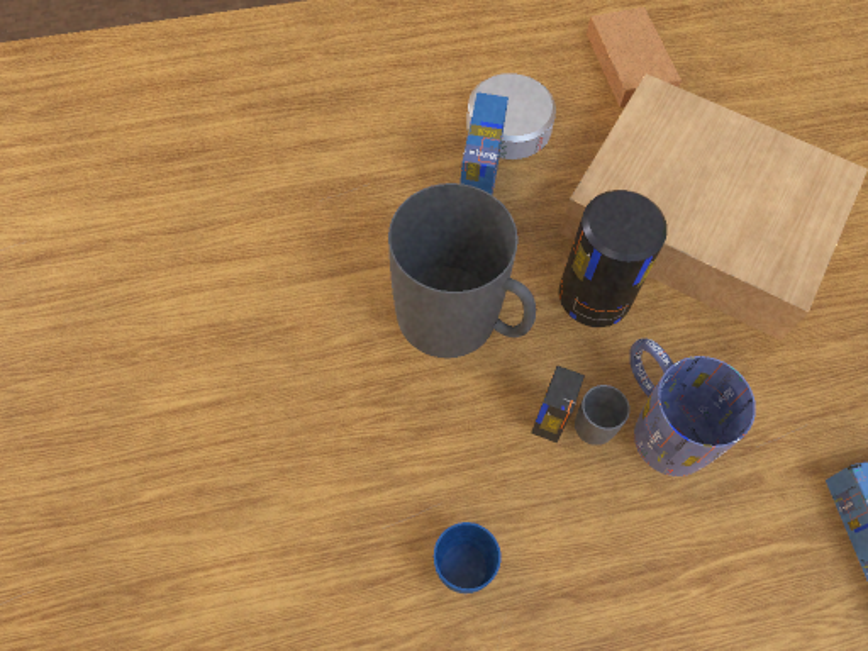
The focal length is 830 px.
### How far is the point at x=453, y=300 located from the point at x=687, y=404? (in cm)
23.2

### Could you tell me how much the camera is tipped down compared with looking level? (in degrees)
64

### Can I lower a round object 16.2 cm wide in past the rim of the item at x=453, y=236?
no

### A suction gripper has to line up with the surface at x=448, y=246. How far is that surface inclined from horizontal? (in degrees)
87

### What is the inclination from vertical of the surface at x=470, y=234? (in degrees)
2

